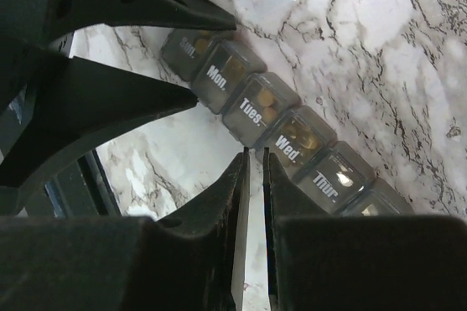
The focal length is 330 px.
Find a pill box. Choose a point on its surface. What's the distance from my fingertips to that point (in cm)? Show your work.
Where the fingertips would meet: pixel (257, 160), depth ≈ 14.9 cm
Pill box: pixel (256, 108), depth ≈ 18.2 cm
Forward = object depth - fingertip depth = 18.2 - 14.9 = 3.3 cm
Right of the fingertips ≈ -0.2 cm
Down from the fingertips ≈ -2.4 cm
Straight-line distance = √(forward² + right² + down²) = √(3.3² + (-0.2)² + (-2.4)²) = 4.1 cm
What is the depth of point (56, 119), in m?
0.153
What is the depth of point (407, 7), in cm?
15.8
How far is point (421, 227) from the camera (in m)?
0.033
